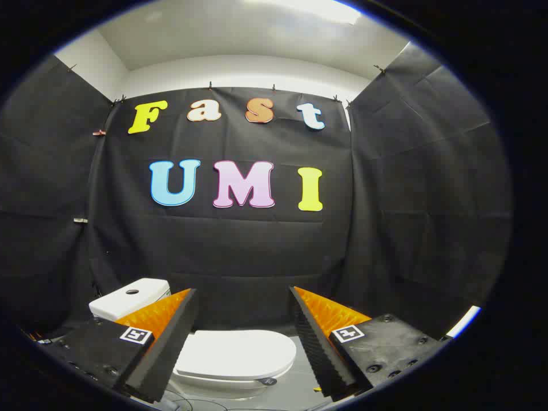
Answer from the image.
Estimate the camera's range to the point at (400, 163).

86 centimeters.

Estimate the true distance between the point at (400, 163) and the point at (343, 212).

50 centimeters.

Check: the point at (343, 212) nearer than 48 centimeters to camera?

No.

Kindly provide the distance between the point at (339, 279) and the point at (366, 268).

21 centimeters.

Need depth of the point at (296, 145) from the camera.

117 centimeters.

